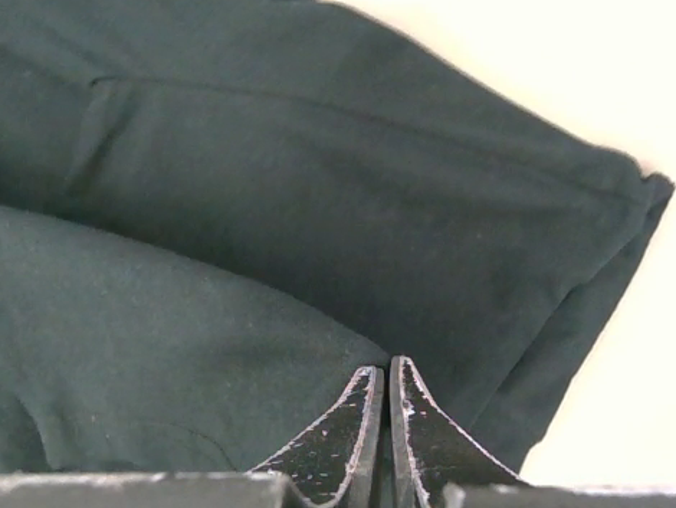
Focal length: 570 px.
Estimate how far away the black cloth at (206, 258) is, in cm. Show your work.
True span ≈ 20.0 cm
Edges: (116, 423), (344, 8)
Span in the image = √((344 - 116)² + (423 - 8)²) = 474 px
Distance from the camera = focal length · true span / span in the image = 570 · 20.0 / 474 = 24.1 cm
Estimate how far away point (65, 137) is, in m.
0.254
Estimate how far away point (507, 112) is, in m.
0.257
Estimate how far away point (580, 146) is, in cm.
25.7
